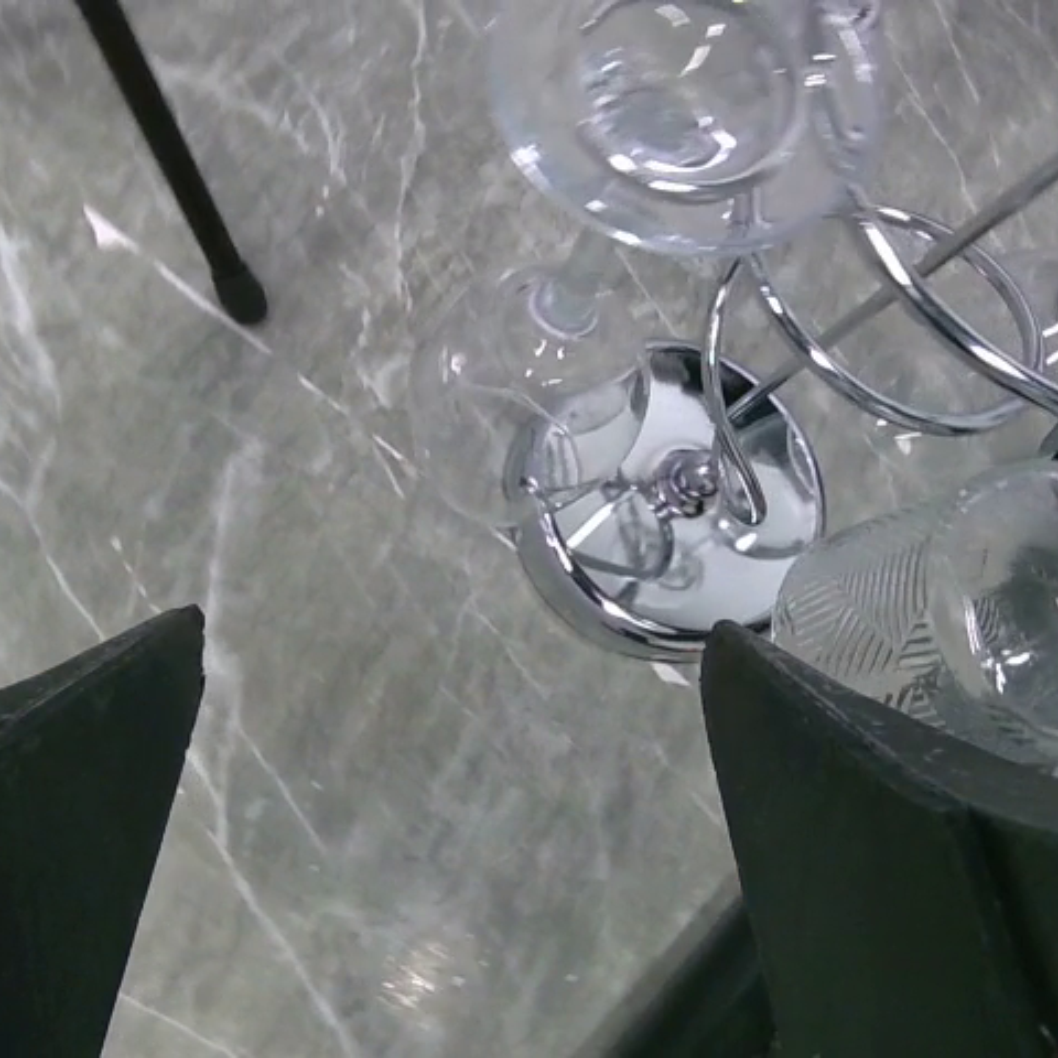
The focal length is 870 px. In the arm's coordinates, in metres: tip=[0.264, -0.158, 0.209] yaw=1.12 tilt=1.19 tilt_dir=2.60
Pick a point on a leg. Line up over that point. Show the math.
Leg: pixel (239, 292)
Spot straight below the gripper: (360, 727)
Gap right in the picture ≈ -0.060 m
Gap up in the picture ≈ 0.168 m
Picture right, in the arm's axes = (cos(yaw), sin(yaw)) = (cos(1.12), sin(1.12)) = (0.436, 0.900)
Picture up, in the arm's axes = (-sin(yaw), cos(yaw)) = (-0.900, 0.436)
Move = gap right · picture right + gap up · picture up = -0.060 · (0.436, 0.900) + 0.168 · (-0.900, 0.436) = (-0.177, 0.019) m
Target = tip + move = (0.264, -0.158) + (-0.177, 0.019) = (0.087, -0.139) m
Length of the move = √((-0.177)² + 0.019²) = 0.178 m
Already lined up (within 0.02 m)? 0.178 ≥ 0.02, so no
